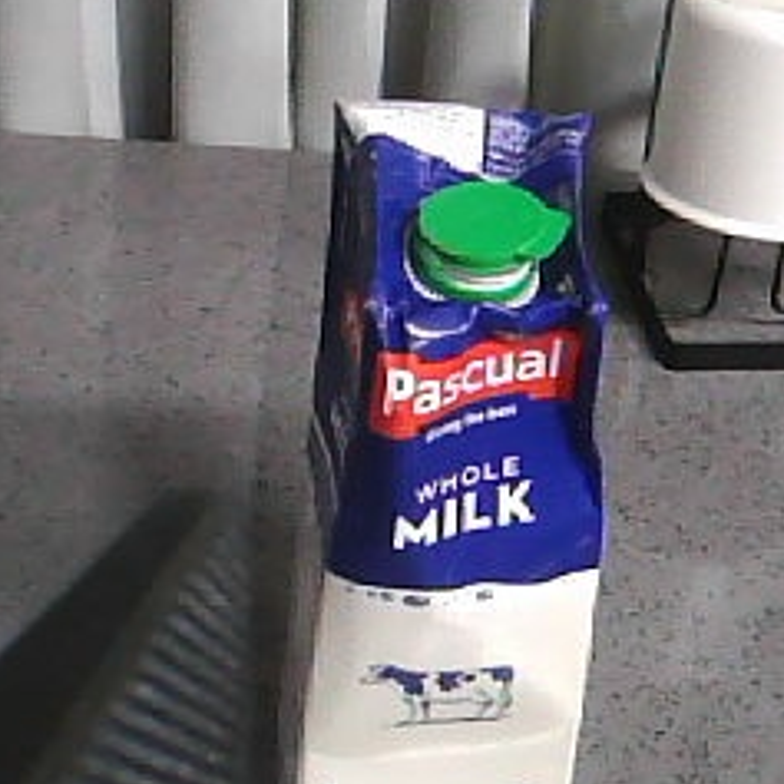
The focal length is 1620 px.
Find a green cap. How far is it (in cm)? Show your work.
Location: (487, 233)
Opposite edges: (418, 241), (560, 241)
Apparent size = 560 - 418 = 142 px
Physical size ≈ 3.2 cm
Depth = focal length · physical size / apparent size = 1620 · 3.2 / 142 = 36.5 cm
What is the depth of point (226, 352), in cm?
64.5
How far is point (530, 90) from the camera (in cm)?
84.6
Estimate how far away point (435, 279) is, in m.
0.37
